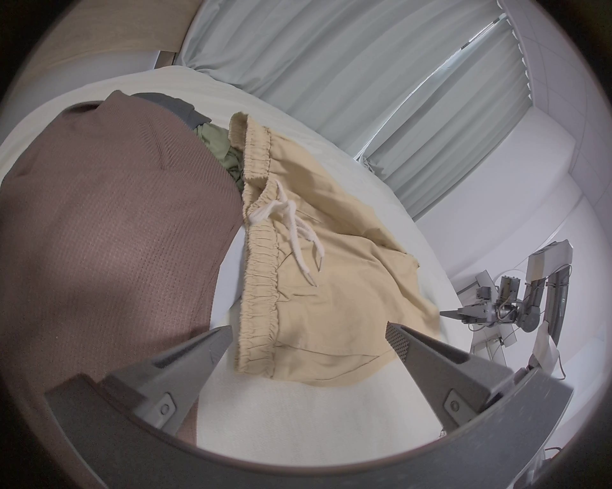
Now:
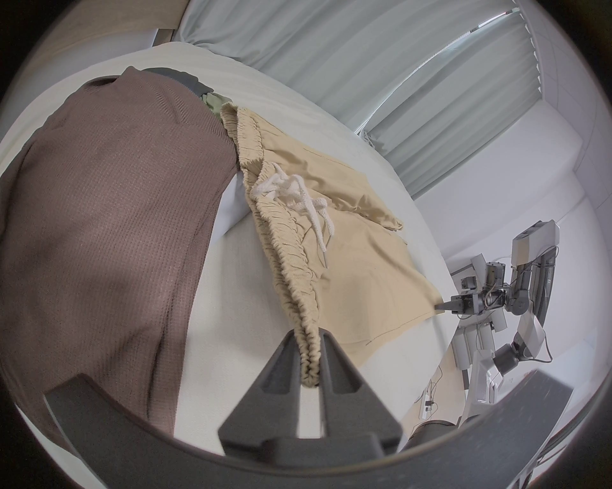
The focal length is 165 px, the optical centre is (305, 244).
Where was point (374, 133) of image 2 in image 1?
[373, 158]
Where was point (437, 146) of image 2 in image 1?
[435, 166]
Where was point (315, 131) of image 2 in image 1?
[318, 161]
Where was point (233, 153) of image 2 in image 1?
[233, 206]
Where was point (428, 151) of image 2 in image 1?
[427, 172]
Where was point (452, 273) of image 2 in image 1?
[458, 292]
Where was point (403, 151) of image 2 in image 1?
[402, 174]
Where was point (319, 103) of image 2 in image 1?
[319, 131]
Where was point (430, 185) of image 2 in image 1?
[430, 206]
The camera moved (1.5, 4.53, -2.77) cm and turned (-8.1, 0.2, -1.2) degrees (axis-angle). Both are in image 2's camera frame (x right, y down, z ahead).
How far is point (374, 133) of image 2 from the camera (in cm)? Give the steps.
Same point in image 1: (373, 158)
Lens distortion: too large to triangulate
Depth by eye ≈ 119.0 cm
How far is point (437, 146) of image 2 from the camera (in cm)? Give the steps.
Same point in image 1: (435, 166)
Lens distortion: too large to triangulate
Depth by eye ≈ 125.0 cm
